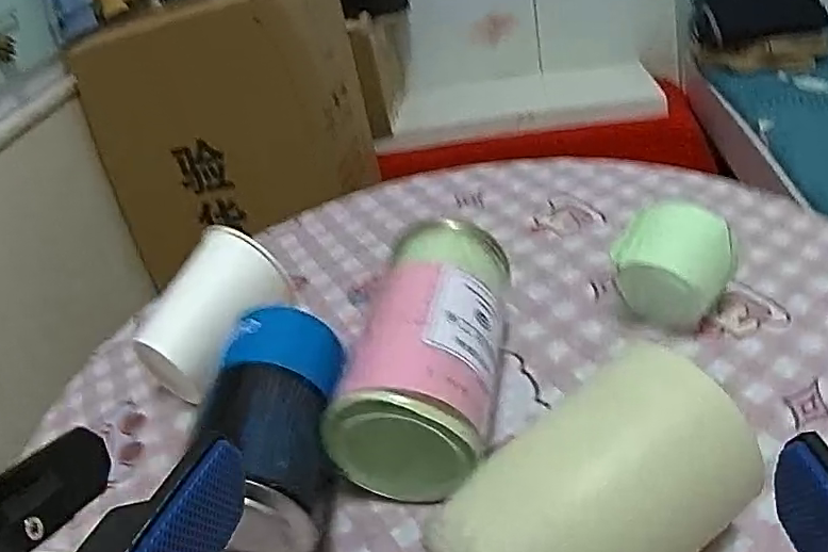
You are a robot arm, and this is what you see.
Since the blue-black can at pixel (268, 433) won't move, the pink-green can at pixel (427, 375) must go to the left in the image to meet it.
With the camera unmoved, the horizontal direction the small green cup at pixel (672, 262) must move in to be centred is left.
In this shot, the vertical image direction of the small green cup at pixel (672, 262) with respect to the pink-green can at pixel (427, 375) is up.
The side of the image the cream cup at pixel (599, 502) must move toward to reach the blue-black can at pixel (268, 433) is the left.
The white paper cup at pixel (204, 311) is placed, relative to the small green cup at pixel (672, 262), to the left in this shot.
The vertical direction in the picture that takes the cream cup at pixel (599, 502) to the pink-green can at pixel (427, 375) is up.
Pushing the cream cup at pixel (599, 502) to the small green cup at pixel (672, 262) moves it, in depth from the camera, farther
